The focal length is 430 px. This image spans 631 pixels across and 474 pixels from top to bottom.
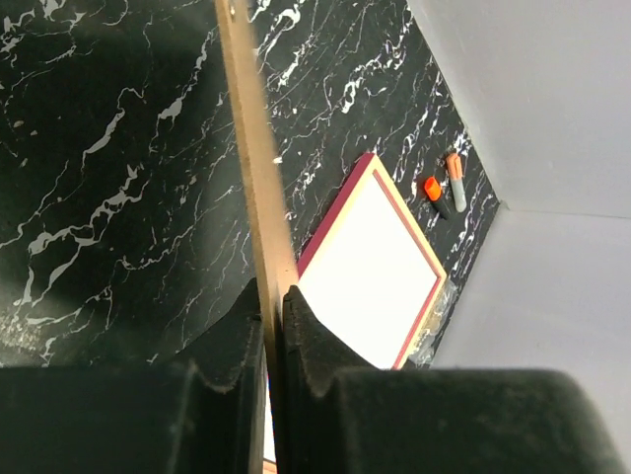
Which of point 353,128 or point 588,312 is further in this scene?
point 588,312

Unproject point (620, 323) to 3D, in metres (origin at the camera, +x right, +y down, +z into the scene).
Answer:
(0.542, 0.154, 0.793)

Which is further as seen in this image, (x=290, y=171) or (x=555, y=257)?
(x=555, y=257)

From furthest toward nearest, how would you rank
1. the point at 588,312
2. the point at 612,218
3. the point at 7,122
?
the point at 612,218 → the point at 588,312 → the point at 7,122

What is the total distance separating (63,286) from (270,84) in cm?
28.9

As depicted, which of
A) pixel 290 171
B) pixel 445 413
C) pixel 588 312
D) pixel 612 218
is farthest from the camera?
pixel 612 218

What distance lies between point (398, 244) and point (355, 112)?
0.233 meters

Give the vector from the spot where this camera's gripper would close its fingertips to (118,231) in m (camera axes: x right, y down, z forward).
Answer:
(-0.162, -0.024, 0.218)

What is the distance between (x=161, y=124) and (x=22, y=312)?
19.6cm

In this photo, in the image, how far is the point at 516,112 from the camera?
740mm

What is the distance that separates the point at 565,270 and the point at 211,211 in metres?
0.763

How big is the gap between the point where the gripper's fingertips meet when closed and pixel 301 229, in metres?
0.387

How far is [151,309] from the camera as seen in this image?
1.326 ft

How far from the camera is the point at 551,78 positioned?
2.136 feet

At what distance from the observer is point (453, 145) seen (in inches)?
30.60

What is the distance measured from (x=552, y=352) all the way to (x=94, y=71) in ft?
2.856

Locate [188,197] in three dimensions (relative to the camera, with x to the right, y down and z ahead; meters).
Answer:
(-0.125, -0.038, 0.412)

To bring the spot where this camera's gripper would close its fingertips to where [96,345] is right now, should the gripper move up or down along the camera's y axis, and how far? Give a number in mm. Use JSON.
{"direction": "down", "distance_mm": 79}

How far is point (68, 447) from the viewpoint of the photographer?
28 millimetres

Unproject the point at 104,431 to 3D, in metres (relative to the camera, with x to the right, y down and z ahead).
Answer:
(-0.015, 0.014, 0.029)

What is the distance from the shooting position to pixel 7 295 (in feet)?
1.021

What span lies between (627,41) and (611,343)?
0.507m

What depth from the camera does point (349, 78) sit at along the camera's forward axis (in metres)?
0.551

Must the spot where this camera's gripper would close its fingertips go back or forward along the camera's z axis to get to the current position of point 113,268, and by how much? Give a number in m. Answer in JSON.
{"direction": "forward", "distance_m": 0.221}

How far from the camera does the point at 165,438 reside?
0.030 m

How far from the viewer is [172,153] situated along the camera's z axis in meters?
0.391

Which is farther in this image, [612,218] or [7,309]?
[612,218]
